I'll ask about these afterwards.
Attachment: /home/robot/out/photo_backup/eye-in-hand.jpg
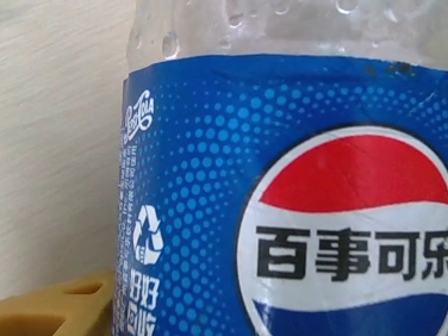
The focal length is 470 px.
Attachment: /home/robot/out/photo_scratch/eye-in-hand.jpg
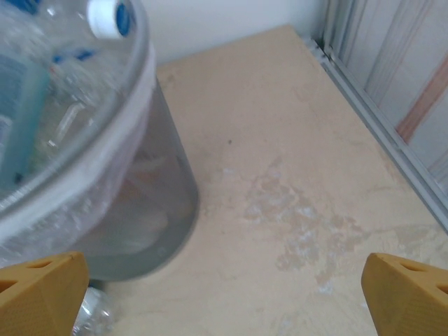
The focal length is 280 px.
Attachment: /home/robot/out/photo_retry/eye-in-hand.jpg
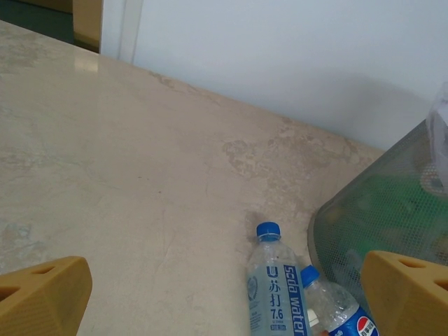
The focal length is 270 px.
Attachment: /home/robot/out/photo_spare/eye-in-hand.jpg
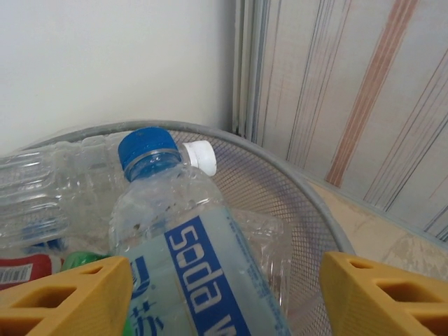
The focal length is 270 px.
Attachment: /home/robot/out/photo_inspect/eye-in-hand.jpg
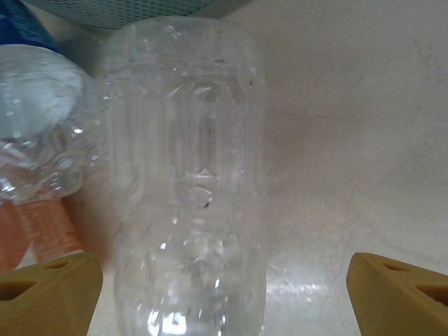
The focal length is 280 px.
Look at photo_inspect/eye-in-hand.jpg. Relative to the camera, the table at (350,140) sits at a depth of 12.7cm.
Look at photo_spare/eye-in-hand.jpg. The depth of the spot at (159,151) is 14.4cm.
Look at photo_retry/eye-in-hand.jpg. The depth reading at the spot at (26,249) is 28.4cm.
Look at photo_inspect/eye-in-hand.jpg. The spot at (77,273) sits 8.1cm from the camera.
